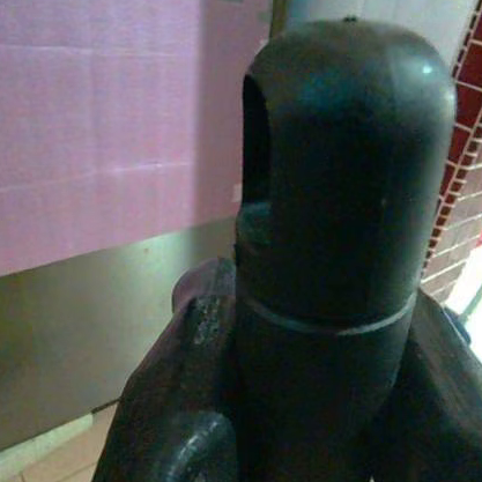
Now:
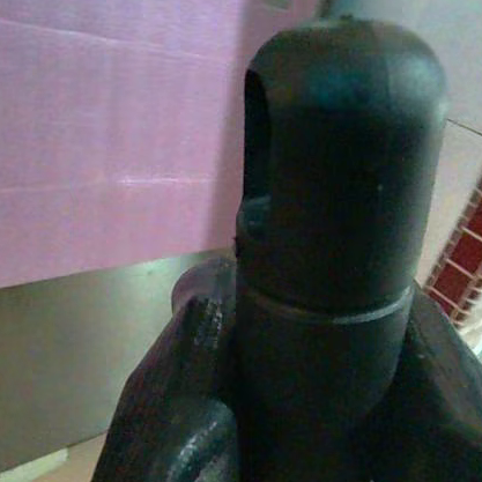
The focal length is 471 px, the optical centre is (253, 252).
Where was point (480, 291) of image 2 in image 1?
[437, 240]
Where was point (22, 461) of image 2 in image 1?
[54, 426]
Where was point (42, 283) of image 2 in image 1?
[52, 266]
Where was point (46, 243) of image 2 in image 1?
[52, 230]
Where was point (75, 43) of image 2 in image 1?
[56, 56]
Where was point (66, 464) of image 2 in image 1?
[91, 428]
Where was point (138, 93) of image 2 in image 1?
[115, 92]
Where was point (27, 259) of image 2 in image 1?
[37, 246]
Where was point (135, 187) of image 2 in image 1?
[124, 175]
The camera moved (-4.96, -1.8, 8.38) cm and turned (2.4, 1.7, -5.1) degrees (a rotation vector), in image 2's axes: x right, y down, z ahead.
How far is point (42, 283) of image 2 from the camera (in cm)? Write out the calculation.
Same point in image 1: (52, 266)
Lens distortion: small
With the camera's turn undone = (52, 266) rotated by (-2.4, -1.7, 5.1) degrees = (34, 267)
Shift in y = 267 - 283 = -16 px
Pixels from centre = 267 - 252 = 15 px
Depth = (focal length · move down - pixels from centre · move ahead) / shift = (471 · (-1.8) - 15 · 8.38) / (-16) = (-847.8 - 125.7) / (-16) = -973.5 / (-16) = 60.8 cm
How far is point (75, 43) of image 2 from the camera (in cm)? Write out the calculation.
Same point in image 1: (56, 56)
Lens distortion: small
With the camera's turn undone = (56, 56) rotated by (-2.4, -1.7, 5.1) degrees = (60, 59)
Shift in y = 59 - 43 = 16 px
Pixels from centre = 59 - 252 = -193 px
Depth = (focal length · move down - pixels from centre · move ahead) / shift = (471 · (-1.8) - (-193) · 8.38) / 16 = (-847.8 - (-1617.34)) / 16 = 769.54 / 16 = 48.1 cm
